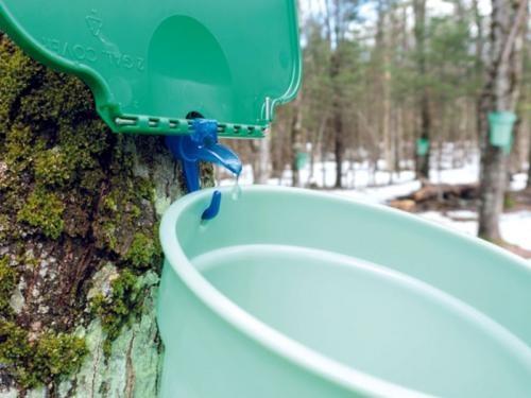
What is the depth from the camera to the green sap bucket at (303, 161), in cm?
834.4
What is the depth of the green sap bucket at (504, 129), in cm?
412.5
